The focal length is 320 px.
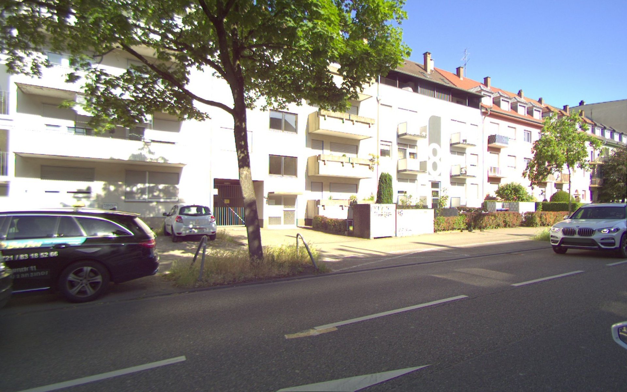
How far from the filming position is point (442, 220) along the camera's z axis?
17.3m

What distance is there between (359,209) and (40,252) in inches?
502

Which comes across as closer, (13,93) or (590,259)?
(590,259)

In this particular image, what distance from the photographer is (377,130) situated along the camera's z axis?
24.9 m

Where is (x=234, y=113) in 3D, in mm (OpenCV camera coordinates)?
(-1873, -1869, 7370)

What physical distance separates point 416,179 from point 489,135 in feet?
35.4

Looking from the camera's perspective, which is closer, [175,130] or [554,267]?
[554,267]

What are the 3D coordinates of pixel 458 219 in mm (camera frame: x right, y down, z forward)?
(8075, 1127, 18136)

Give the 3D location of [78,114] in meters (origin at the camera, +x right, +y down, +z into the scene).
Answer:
(-11.21, -3.81, 15.16)

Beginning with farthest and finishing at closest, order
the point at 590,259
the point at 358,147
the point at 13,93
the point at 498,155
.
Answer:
the point at 498,155 → the point at 358,147 → the point at 13,93 → the point at 590,259

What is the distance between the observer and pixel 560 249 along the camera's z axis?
11.1 m

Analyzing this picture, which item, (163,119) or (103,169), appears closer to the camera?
(103,169)

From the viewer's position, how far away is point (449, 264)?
8448 mm

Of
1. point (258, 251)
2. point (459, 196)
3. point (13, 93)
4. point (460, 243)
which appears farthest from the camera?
point (459, 196)

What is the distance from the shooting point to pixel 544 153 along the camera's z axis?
618 inches

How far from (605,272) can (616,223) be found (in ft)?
13.2

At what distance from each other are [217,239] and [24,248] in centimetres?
905

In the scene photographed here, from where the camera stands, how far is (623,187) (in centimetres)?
4134

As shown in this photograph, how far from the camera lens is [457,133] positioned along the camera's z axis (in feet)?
93.4

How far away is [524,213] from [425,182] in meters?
7.62

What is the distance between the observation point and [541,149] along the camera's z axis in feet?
50.9

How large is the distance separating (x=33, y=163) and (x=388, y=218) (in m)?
16.3

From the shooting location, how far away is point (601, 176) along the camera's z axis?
44.0 meters
